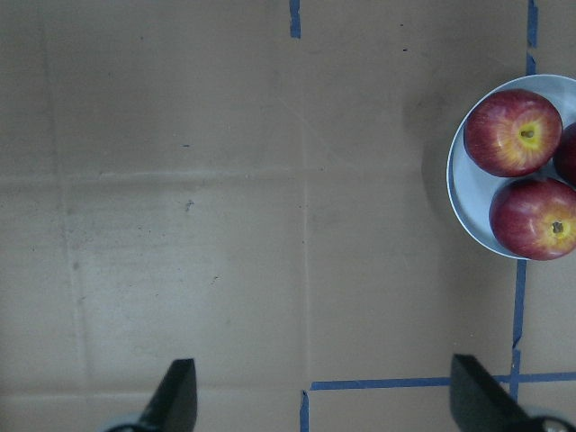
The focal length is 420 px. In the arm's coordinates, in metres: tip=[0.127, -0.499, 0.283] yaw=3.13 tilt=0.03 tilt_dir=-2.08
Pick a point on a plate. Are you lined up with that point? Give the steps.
Plate: at (472, 188)
Spot straight below the gripper: (300, 251)
Gap right in the picture ~ 0.173 m
Gap up in the picture ~ 0.062 m
Picture right, in the arm's axes = (cos(yaw), sin(yaw)) = (cos(3.13), sin(3.13)) = (-1.000, 0.012)
Picture up, in the arm's axes = (-sin(yaw), cos(yaw)) = (-0.012, -1.000)
Move = gap right * picture right + gap up * picture up = 0.173 * (-1.000, 0.012) + 0.062 * (-0.012, -1.000) = (-0.174, -0.060) m
Goal = tip + move = (0.127, -0.499) + (-0.174, -0.060) = (-0.047, -0.559) m
Length of the move = sqrt((-0.174)**2 + (-0.060)**2) = 0.184 m
Lined up (within 0.02 m)? 0.184 >= 0.02, so no
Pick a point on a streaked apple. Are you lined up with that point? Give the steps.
Streaked apple: at (513, 130)
Spot straight below the gripper: (300, 251)
Gap right in the picture ~ 0.180 m
Gap up in the picture ~ 0.112 m
Picture right, in the arm's axes = (cos(yaw), sin(yaw)) = (cos(3.13), sin(3.13)) = (-1.000, 0.012)
Picture up, in the arm's axes = (-sin(yaw), cos(yaw)) = (-0.012, -1.000)
Move = gap right * picture right + gap up * picture up = 0.180 * (-1.000, 0.012) + 0.112 * (-0.012, -1.000) = (-0.181, -0.110) m
Goal = tip + move = (0.127, -0.499) + (-0.181, -0.110) = (-0.054, -0.609) m
Length of the move = sqrt((-0.181)**2 + (-0.110)**2) = 0.212 m
Lined up (within 0.02 m)? 0.212 >= 0.02, so no
